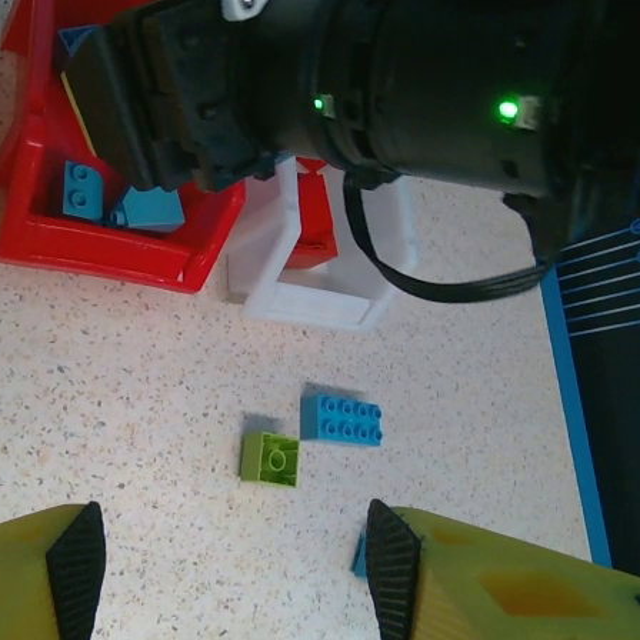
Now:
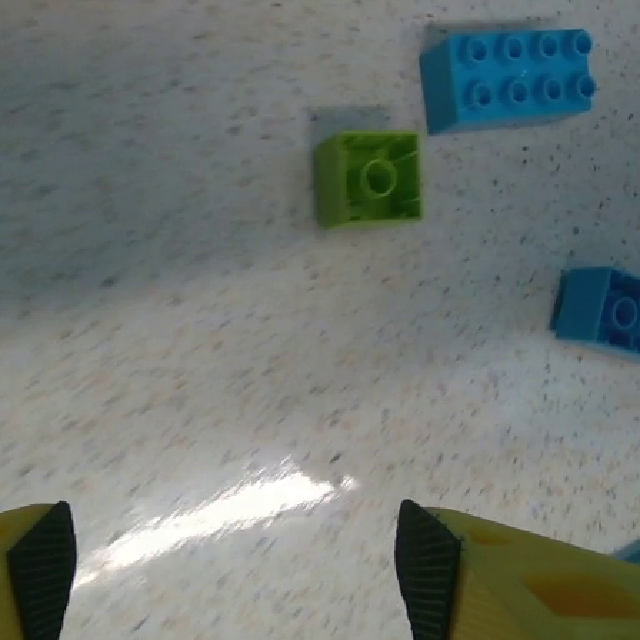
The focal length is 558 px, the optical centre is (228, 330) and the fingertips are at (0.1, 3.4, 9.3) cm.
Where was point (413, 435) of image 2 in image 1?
[269, 626]
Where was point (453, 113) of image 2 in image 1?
[316, 433]
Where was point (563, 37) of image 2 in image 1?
[369, 408]
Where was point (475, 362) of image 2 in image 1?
[309, 582]
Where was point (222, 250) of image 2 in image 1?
[185, 481]
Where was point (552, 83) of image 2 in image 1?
[363, 429]
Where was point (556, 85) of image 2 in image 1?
[365, 430]
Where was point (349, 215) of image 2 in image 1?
[259, 476]
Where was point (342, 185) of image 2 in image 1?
[259, 460]
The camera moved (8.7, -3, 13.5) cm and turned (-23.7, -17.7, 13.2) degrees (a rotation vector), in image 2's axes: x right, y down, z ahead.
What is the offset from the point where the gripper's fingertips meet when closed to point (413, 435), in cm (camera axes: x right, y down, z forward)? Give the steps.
Same point in image 1: (269, 626)
Lens distortion: small
With the camera's turn undone = (269, 626) rotated by (23.7, 17.7, -13.2) degrees = (478, 349)
Disparity in y = 349 − 435 = -86 px
Pixels from centre = 349 − 330 = 19 px
Depth = (focal length × move down − pixels from centre × move ahead) ÷ disparity = (558 × (-3) − 19 × 13.5) ÷ (-86) = (-1674 − 256.5) ÷ (-86) = -1930.5 ÷ (-86) = 22.4 cm
Right of the camera = (x − centre x) × depth ÷ focal length = (413 − 228) × 22.4 ÷ 558 = 7.4 cm
Down from the camera = (y − centre y) × depth ÷ focal length = (435 − 330) × 22.4 ÷ 558 = 4.2 cm
From the fingertips = (right, down, depth) − fingertips = (7.4, 4.2, 22.4) − (0.1, 3.4, 9.3) = (7.3, 0.8, 13.1) cm
If I closed now, would that point be between the fingertips? no
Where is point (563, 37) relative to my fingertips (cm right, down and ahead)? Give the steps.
Same point in image 1: (369, 408)
Lens distortion: small
With the camera's turn undone = (369, 408) rotated by (23.7, 17.7, -13.2) degrees = (576, 102)
Disparity in y = 102 − 37 = 65 px
Pixels from centre = 102 − 330 = -228 px
Depth = (focal length × move down − pixels from centre × move ahead) ÷ disparity = (558 × (-3) − (-228) × 13.5) ÷ 65 = (-1674 − (-3078)) ÷ 65 = 1404 ÷ 65 = 21.6 cm
Right of the camera ≈ 13.1 cm
Down from the camera ≈ -11.5 cm
From the fingertips = (right, down, depth) − fingertips = (13.1, -11.5, 21.6) − (0.1, 3.4, 9.3) = (13.0, -14.9, 12.3) cm
If I closed now, would that point be between the fingertips? no
